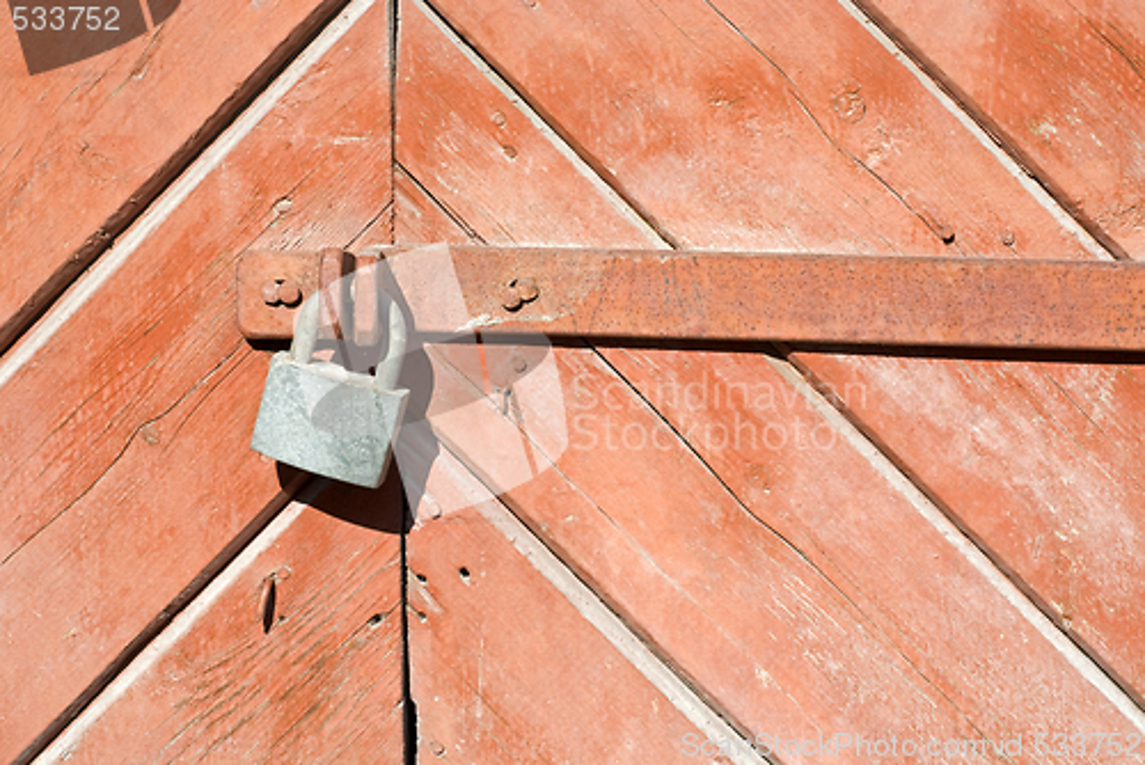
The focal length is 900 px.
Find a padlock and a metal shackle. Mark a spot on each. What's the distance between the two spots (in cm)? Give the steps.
Padlock: at (333, 406), depth ≈ 40.0 cm
Metal shackle: at (390, 349), depth ≈ 40.5 cm
Difference across the image ≈ 3.6 cm
Depth difference = 40.5 - 40.0 = 0.5 cm
Straight-line distance = √(difference across the image² + depth difference²) = √(3.6² + 0.5²) = 3.6 cm
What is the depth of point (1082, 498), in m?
0.46
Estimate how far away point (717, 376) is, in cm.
46.4
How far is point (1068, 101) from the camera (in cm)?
46.2
